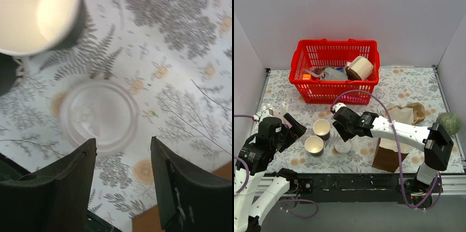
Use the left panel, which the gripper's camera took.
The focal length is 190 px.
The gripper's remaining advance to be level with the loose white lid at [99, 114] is 7.2 cm.
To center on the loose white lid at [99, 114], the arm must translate left.
